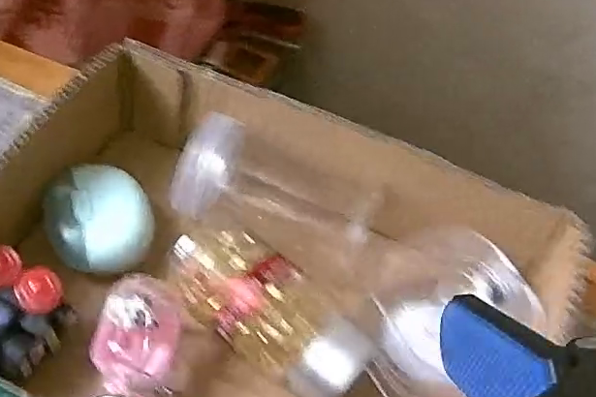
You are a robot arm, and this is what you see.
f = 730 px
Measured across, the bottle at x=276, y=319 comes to 0.04m.
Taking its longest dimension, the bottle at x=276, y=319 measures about 0.10m.
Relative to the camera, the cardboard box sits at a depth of 0.40m.
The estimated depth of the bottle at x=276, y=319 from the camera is 0.30m.
